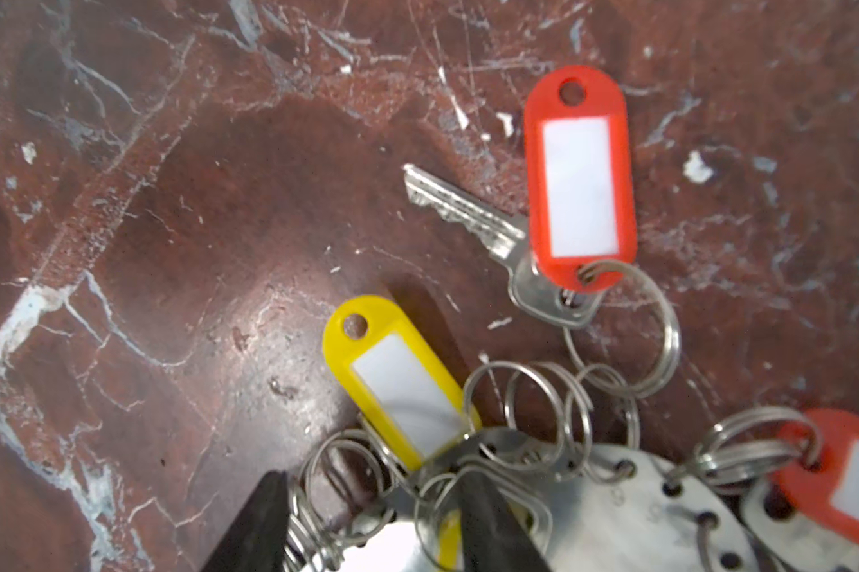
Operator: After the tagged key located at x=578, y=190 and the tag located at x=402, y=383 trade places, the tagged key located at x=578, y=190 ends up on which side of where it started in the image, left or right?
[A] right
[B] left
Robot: [B] left
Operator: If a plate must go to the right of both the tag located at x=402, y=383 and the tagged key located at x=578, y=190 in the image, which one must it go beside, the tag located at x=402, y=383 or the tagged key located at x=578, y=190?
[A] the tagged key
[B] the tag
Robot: [A] the tagged key
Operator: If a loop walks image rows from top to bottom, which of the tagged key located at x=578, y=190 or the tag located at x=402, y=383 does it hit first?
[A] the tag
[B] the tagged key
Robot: [B] the tagged key
